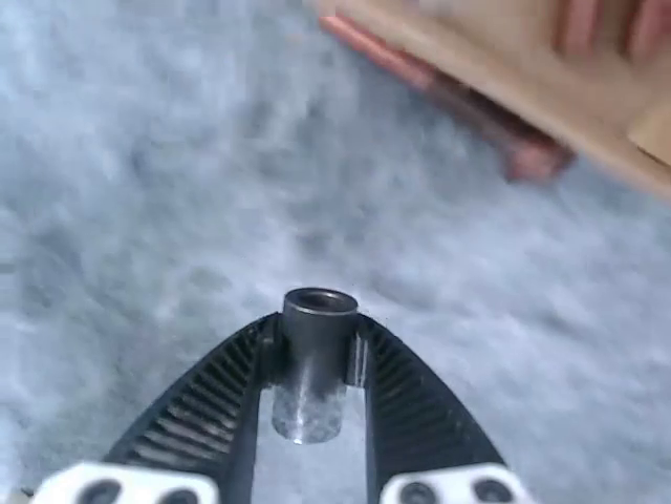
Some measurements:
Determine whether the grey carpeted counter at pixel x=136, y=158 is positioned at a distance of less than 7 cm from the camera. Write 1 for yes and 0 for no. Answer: 0
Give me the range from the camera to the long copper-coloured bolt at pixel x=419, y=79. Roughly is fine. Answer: In camera coordinates, the long copper-coloured bolt at pixel x=419, y=79 has a depth of 12 cm.
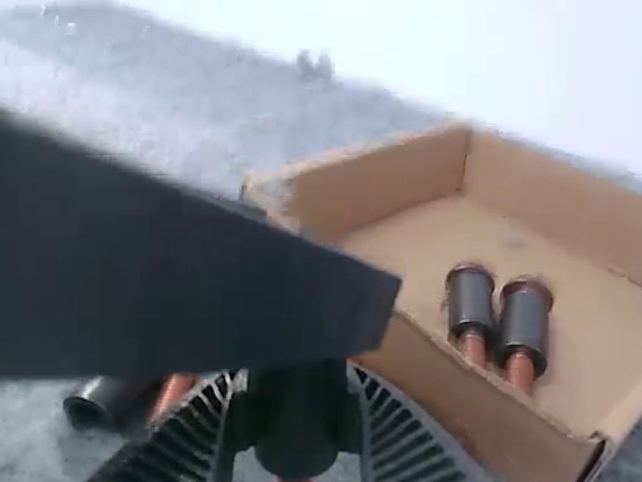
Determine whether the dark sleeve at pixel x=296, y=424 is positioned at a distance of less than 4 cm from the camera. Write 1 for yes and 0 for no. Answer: 0
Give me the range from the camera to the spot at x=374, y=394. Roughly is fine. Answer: In camera coordinates, the spot at x=374, y=394 has a depth of 11 cm.
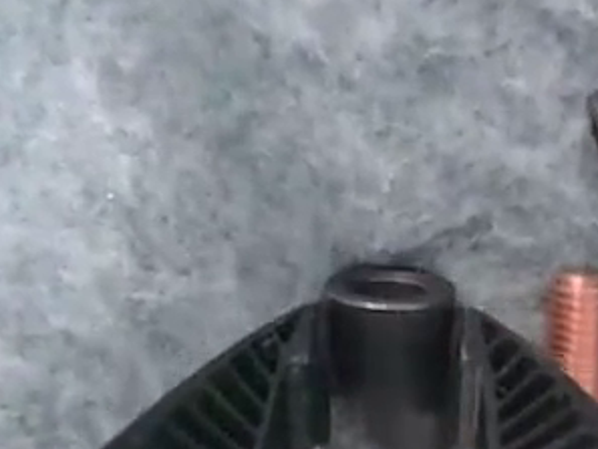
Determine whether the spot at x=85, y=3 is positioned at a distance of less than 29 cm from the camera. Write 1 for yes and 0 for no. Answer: 1
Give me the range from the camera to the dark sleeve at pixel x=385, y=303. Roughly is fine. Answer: In camera coordinates, the dark sleeve at pixel x=385, y=303 has a depth of 12 cm.
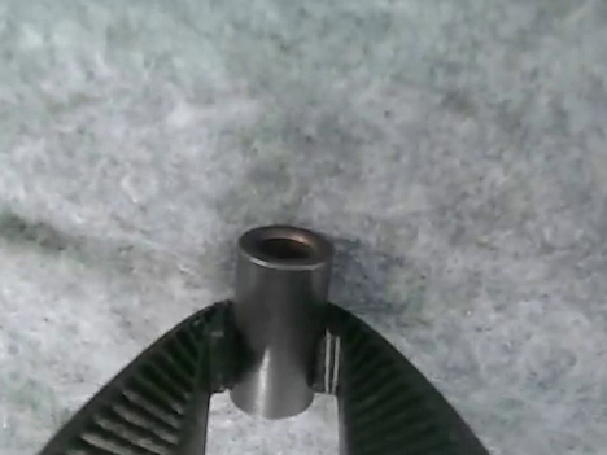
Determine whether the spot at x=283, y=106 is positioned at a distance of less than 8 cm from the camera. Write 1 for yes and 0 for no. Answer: 0
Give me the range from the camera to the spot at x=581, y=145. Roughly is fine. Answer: In camera coordinates, the spot at x=581, y=145 has a depth of 11 cm.
